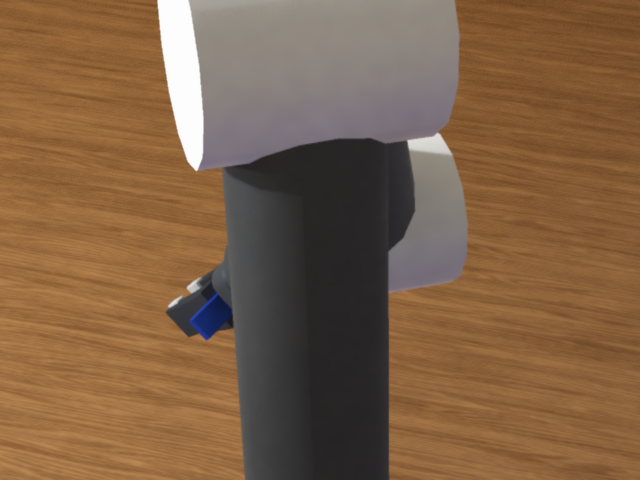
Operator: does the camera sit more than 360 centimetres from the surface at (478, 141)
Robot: No
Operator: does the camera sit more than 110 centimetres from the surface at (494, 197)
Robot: Yes
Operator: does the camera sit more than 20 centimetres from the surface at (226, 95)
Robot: Yes
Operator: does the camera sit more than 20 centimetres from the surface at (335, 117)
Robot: Yes
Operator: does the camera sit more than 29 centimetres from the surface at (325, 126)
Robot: Yes
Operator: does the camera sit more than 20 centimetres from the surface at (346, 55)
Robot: Yes
